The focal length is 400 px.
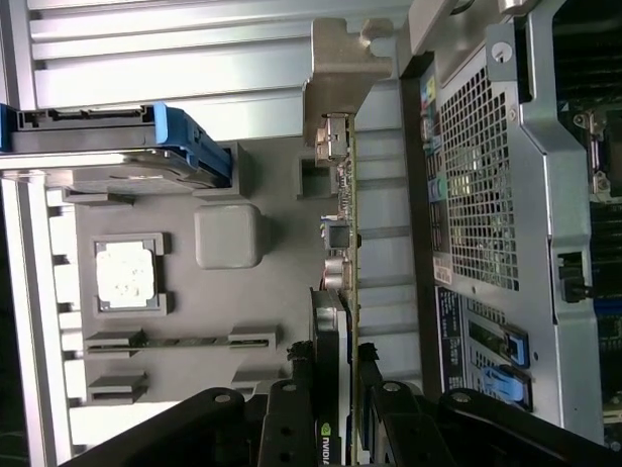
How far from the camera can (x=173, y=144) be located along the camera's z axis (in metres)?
0.17

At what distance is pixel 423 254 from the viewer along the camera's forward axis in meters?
0.31

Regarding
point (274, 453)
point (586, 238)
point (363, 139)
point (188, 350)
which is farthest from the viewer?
point (363, 139)

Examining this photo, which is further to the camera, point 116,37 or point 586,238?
point 116,37

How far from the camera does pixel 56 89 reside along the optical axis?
325mm

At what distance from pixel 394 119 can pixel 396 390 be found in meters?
0.26

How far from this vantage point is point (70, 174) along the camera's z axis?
0.19 meters

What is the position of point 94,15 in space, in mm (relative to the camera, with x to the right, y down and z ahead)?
(-177, -178, 324)

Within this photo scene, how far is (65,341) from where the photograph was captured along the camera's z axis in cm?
32.7

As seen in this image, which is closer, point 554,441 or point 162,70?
point 554,441

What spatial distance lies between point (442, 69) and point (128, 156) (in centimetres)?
20.0

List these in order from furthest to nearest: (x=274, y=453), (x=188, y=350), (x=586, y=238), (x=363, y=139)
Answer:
1. (x=363, y=139)
2. (x=188, y=350)
3. (x=586, y=238)
4. (x=274, y=453)

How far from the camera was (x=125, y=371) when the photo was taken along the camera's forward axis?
317mm

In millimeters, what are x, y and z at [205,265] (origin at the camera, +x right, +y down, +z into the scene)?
(-48, 14, 179)

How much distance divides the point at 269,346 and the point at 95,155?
183 mm

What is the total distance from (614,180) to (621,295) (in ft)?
0.29

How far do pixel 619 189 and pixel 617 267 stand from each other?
60mm

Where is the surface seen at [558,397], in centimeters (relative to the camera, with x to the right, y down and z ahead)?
(9.9, 6.6, 15.6)

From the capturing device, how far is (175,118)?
164 millimetres

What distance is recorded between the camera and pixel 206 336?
318 millimetres

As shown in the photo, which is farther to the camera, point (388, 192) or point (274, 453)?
point (388, 192)

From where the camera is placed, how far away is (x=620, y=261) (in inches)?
11.90

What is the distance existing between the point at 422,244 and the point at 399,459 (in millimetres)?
245
